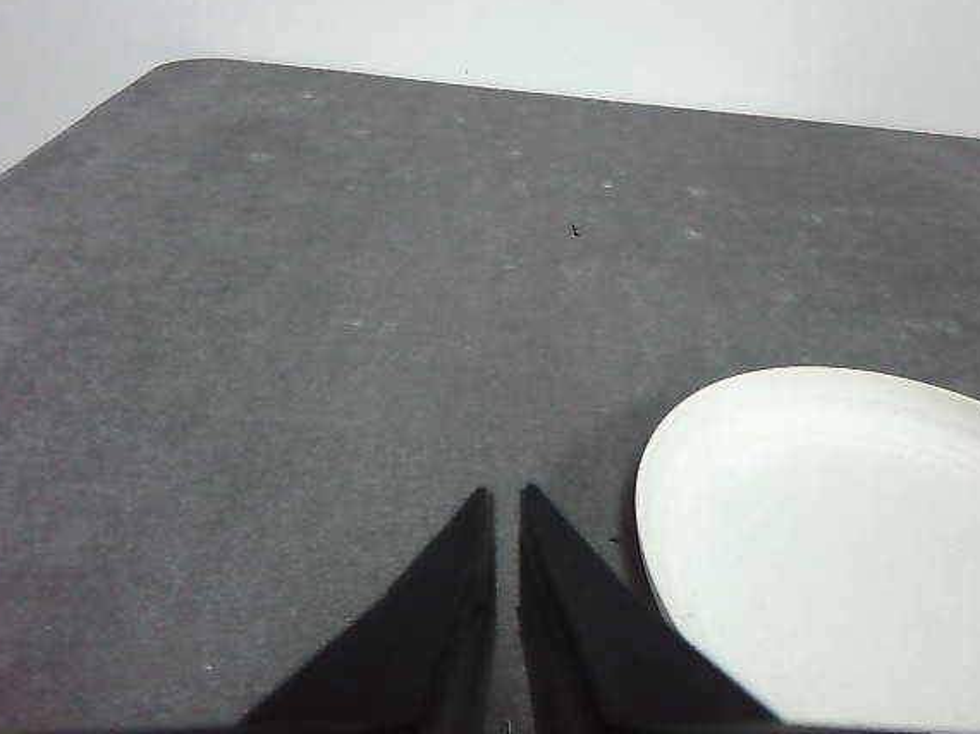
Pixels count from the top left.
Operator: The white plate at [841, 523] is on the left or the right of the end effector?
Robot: right
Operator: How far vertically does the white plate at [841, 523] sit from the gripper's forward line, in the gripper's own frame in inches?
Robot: down 4.1
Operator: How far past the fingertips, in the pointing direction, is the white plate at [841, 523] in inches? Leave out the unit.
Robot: 5.7
